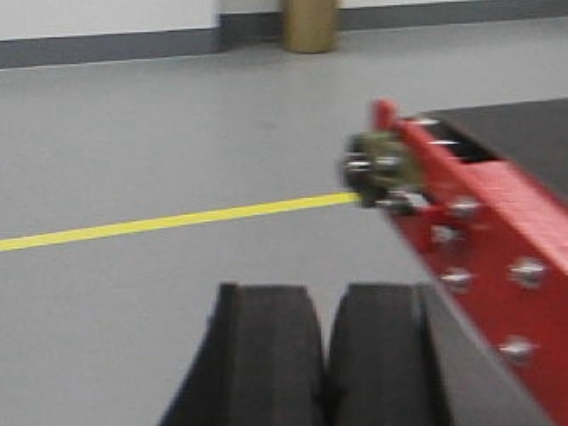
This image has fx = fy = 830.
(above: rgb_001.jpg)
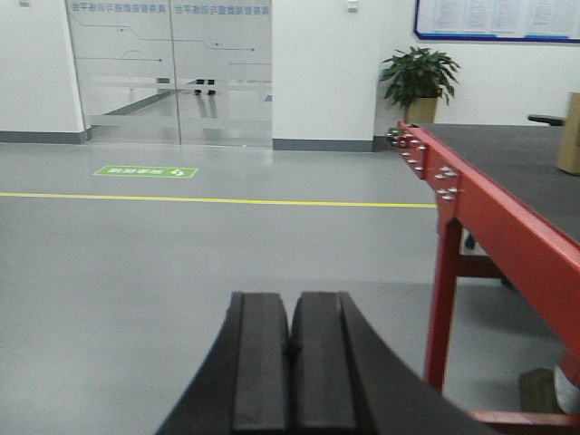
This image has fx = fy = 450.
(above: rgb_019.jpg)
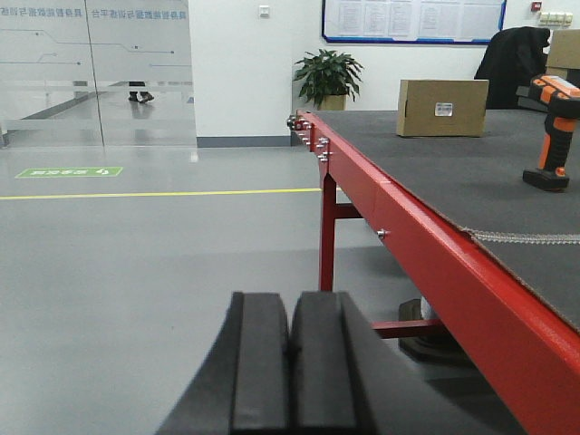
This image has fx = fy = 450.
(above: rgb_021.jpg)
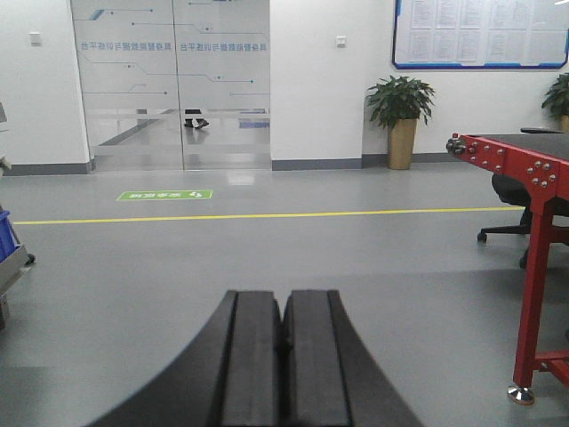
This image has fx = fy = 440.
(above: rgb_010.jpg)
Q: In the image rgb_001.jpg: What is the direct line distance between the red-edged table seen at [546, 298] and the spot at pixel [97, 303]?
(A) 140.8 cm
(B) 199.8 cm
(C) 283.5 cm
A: A
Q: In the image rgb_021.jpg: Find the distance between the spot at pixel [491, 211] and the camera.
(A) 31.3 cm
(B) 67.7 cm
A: B
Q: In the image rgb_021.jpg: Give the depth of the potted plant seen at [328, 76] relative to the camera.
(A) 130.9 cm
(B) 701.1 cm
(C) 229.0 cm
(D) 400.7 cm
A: D
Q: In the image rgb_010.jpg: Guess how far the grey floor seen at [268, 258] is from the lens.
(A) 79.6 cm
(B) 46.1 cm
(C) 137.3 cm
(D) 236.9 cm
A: D
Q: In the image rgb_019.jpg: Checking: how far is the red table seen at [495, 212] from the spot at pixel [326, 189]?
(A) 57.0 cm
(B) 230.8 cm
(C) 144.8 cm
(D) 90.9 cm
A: B
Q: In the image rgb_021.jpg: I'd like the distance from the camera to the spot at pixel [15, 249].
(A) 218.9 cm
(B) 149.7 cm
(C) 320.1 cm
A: A
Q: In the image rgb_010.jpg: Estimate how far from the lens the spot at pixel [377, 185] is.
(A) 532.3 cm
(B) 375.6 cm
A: B
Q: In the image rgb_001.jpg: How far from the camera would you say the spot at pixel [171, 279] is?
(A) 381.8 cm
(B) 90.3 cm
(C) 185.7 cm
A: C
